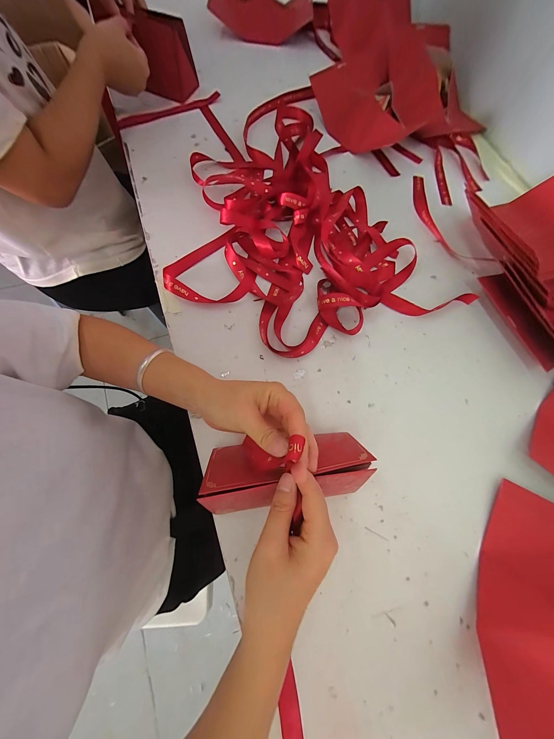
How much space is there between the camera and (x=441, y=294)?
380 mm

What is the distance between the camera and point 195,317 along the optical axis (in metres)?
0.345

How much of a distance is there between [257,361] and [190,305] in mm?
127

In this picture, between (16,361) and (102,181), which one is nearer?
(16,361)

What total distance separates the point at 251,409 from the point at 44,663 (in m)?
0.208

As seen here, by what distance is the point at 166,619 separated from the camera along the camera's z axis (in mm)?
468

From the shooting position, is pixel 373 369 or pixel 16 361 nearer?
pixel 16 361

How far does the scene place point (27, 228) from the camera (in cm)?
41.2

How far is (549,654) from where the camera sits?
21.6cm

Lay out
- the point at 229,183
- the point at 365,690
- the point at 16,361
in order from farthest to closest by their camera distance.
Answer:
the point at 229,183 → the point at 365,690 → the point at 16,361

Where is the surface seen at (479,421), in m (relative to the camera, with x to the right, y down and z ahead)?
(0.270, 0.069, 0.323)

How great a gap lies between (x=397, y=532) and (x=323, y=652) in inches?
5.39

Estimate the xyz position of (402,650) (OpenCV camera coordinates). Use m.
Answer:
(0.128, 0.286, 0.246)

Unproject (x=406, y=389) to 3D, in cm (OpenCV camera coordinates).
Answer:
(17.8, 2.7, 33.1)

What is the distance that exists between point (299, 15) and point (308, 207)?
1.880 feet

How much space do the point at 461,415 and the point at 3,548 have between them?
0.458m

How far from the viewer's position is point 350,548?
27.0 cm

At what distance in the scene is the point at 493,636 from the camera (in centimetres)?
23.3

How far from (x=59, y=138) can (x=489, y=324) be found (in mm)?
684

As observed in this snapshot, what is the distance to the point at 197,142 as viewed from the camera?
452mm

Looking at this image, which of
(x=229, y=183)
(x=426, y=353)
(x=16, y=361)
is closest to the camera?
(x=16, y=361)

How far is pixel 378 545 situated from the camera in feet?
0.895

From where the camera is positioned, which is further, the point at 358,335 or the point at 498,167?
the point at 498,167
